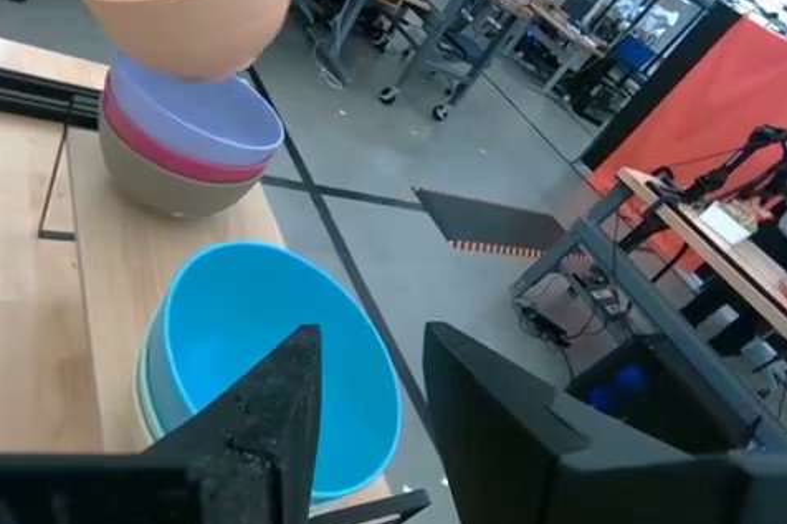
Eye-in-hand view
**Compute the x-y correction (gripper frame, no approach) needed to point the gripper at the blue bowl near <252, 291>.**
It's 51 mm left and 83 mm down.

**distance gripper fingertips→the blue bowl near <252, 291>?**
Estimated at 229 mm.

